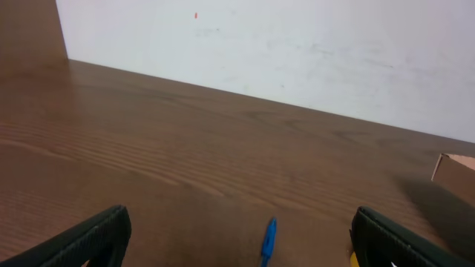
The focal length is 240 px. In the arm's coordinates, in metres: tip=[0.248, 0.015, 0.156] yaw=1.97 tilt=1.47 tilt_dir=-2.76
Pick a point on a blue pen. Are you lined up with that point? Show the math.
Blue pen: at (269, 239)
Going straight down, the gripper lands: below the image
Offset right in the image ~ 0.062 m
Offset up in the image ~ 0.106 m
Image right, in the arm's axes = (cos(yaw), sin(yaw)) = (cos(1.97), sin(1.97)) = (-0.389, 0.921)
Image up, in the arm's axes = (-sin(yaw), cos(yaw)) = (-0.921, -0.389)
Move = offset right * image right + offset up * image up = 0.062 * (-0.389, 0.921) + 0.106 * (-0.921, -0.389) = (-0.122, 0.016) m
Target = tip + move = (0.248, 0.015) + (-0.122, 0.016) = (0.126, 0.031) m
Length of the move = sqrt((-0.122)**2 + 0.016**2) = 0.123 m
Lined up (within 0.02 m)? 0.123 >= 0.02, so no
